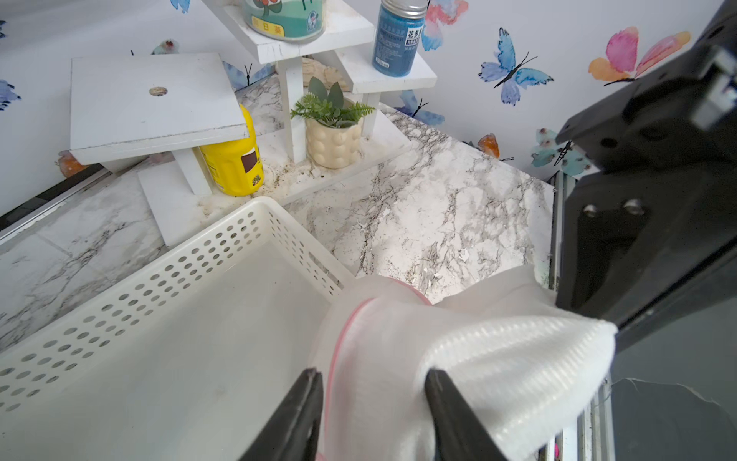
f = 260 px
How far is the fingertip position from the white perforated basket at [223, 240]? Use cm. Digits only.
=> 29.7
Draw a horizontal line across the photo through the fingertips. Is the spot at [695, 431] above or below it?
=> below
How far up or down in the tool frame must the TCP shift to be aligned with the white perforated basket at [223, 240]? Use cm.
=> down 6.3
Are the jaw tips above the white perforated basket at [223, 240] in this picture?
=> no
